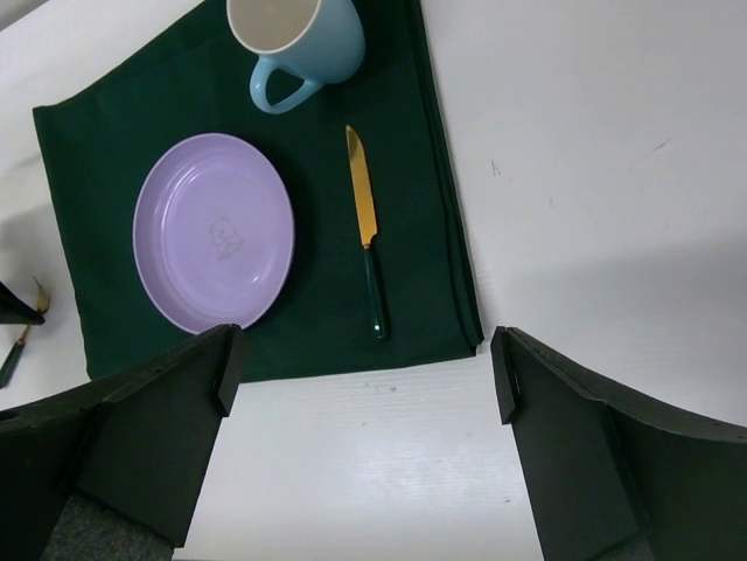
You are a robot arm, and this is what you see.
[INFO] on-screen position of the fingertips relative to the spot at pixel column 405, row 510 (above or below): Above.
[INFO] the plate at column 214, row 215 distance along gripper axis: 27.0 centimetres.
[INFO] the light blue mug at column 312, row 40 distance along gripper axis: 26.2 centimetres.
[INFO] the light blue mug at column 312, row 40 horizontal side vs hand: Left.
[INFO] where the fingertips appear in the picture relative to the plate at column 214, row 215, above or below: Below.
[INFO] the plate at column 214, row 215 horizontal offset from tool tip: Left: 17.2 centimetres.
